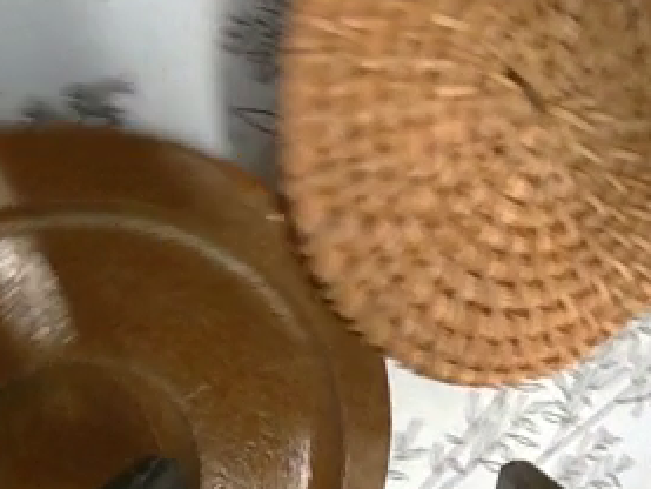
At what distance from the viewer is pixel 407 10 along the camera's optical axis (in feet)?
0.46

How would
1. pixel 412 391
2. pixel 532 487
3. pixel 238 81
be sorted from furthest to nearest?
pixel 412 391 → pixel 238 81 → pixel 532 487

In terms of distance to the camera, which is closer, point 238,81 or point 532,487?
point 532,487

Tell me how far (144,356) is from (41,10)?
0.05 m

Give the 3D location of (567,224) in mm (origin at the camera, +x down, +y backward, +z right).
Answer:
(-3, -163, 43)

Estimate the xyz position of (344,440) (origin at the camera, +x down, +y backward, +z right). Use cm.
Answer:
(3.4, -15.6, 0.3)

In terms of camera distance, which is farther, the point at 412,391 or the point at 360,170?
the point at 412,391

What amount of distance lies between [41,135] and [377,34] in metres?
0.05

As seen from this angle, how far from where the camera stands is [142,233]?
0.13 meters

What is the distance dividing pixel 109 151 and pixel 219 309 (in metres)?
0.03

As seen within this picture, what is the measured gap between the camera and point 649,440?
0.21 m

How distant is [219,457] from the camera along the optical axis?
146 millimetres

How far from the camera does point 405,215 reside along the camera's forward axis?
0.482ft

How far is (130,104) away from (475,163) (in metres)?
0.06

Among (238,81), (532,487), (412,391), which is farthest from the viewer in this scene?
(412,391)

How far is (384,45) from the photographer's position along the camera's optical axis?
14.1 cm

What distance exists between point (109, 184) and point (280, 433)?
49 millimetres

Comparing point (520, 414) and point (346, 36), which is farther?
point (520, 414)

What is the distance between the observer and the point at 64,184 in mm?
128

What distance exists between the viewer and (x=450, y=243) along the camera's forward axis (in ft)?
0.50

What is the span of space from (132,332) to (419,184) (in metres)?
0.05

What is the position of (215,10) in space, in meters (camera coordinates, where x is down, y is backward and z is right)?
(-0.034, -0.141, -0.016)

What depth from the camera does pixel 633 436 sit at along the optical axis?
0.21 meters
